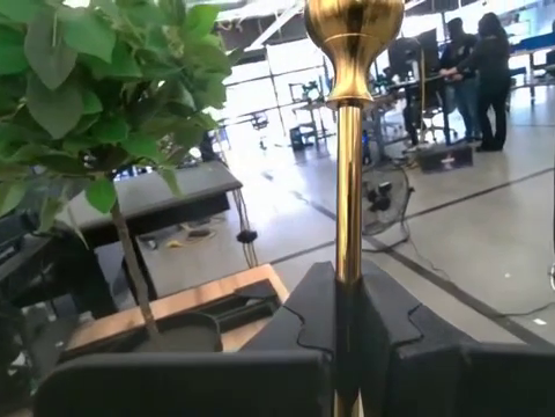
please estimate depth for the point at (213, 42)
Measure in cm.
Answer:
28.4 centimeters
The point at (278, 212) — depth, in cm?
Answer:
382.0 centimeters
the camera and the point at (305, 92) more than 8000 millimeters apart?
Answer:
no
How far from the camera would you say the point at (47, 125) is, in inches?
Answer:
8.4 inches
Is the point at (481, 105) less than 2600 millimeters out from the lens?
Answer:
no
